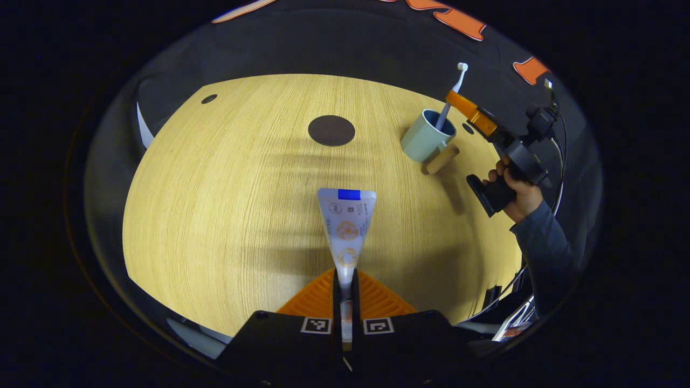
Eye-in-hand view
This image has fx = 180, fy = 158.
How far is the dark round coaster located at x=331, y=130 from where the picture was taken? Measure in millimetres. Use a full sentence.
The depth of the dark round coaster located at x=331, y=130 is 312 mm.
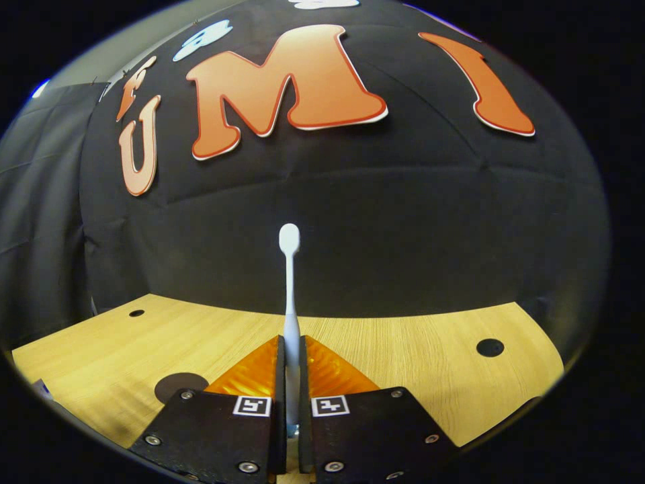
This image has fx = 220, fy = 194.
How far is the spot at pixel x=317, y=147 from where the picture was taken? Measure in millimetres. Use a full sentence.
The depth of the spot at pixel x=317, y=147 is 284 mm.
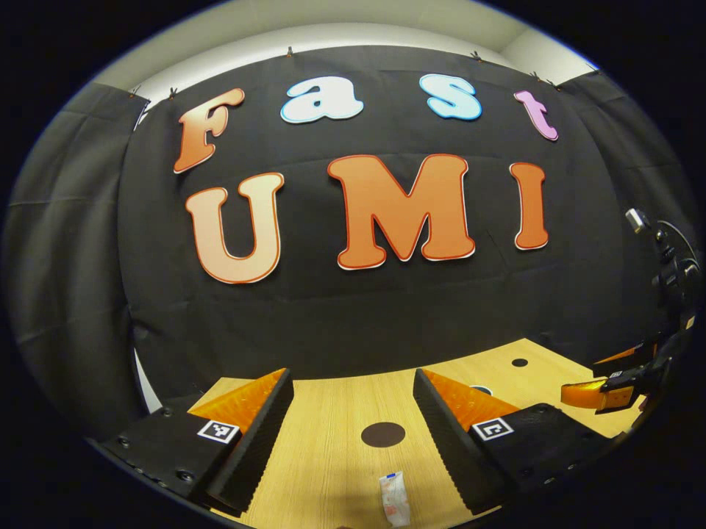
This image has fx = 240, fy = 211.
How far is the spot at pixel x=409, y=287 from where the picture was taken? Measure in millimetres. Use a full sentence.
The depth of the spot at pixel x=409, y=287 is 596 mm.
